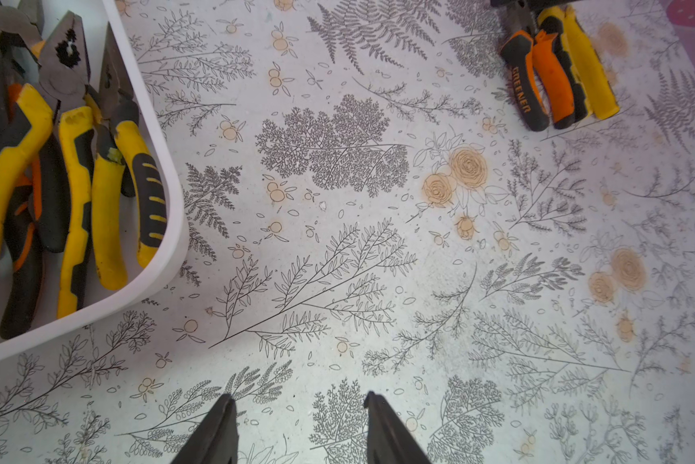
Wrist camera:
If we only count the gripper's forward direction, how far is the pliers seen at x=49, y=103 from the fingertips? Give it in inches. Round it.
approximately 4 in
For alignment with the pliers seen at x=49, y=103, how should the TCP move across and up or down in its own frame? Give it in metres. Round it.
left by 0.15 m, then up by 0.09 m
